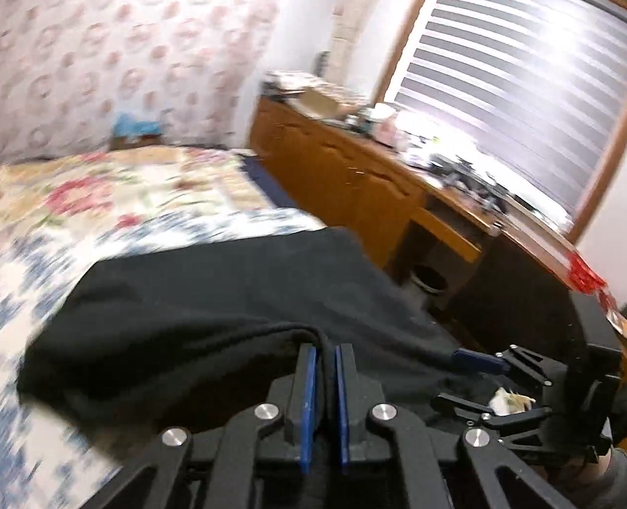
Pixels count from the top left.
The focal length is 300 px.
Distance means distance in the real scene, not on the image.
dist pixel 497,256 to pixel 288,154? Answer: Estimated: 1538mm.
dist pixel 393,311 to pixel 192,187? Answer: Estimated: 958mm.
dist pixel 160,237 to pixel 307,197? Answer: Estimated: 1533mm.
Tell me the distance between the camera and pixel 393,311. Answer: About 346mm.
